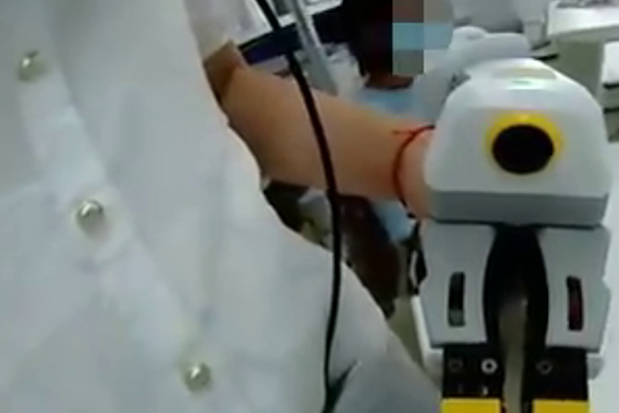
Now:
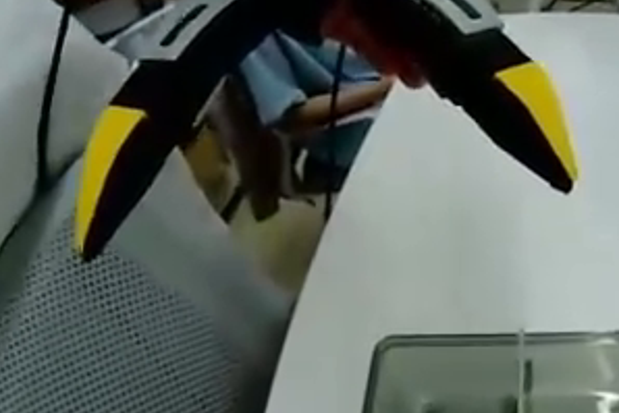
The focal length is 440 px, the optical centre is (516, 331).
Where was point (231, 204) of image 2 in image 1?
hidden
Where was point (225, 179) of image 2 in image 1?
hidden
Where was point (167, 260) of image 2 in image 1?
out of view
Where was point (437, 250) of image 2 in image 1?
out of view
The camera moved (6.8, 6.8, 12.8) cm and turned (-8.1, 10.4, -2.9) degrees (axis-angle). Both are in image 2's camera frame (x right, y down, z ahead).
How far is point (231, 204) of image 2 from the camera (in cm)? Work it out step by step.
Same point in image 1: hidden, so can't triangulate
Depth by eye ≈ 151.5 cm
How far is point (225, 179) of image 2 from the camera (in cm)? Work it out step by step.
Same point in image 1: hidden, so can't triangulate
Depth by eye ≈ 147.4 cm
